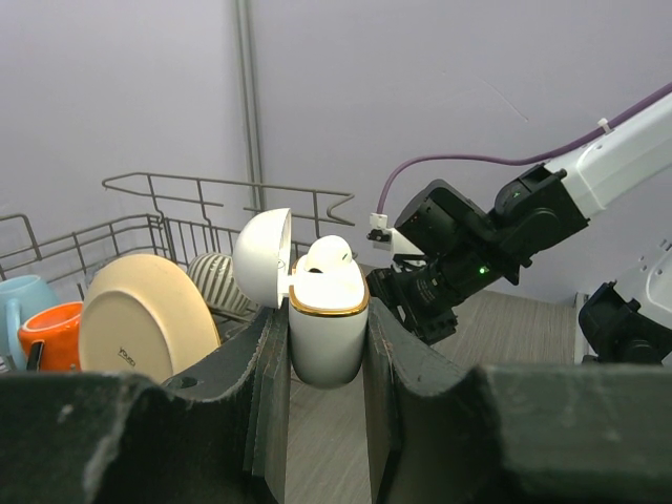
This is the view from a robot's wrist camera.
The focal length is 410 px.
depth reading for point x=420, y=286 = 46.1 cm
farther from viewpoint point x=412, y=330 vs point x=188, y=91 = point x=188, y=91
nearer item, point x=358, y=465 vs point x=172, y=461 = point x=172, y=461
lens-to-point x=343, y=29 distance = 79.4 cm
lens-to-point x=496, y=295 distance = 75.7 cm
